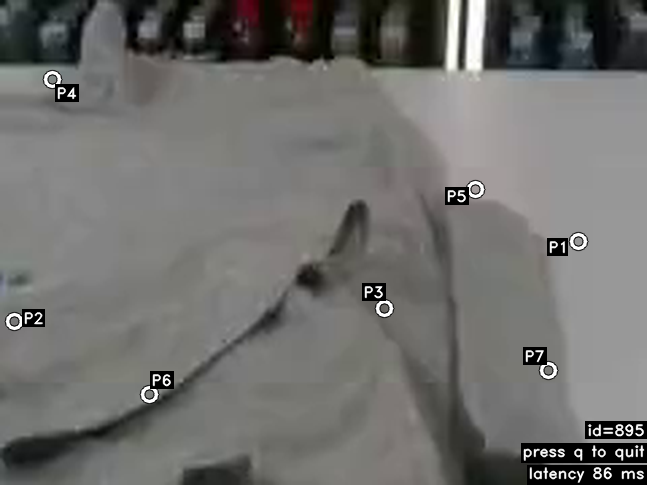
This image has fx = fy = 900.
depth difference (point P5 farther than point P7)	12 centimeters
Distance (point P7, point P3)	6 centimeters
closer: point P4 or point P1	point P1
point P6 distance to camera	27 centimeters
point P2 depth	31 centimeters
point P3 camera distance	32 centimeters
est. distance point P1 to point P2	22 centimeters
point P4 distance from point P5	28 centimeters
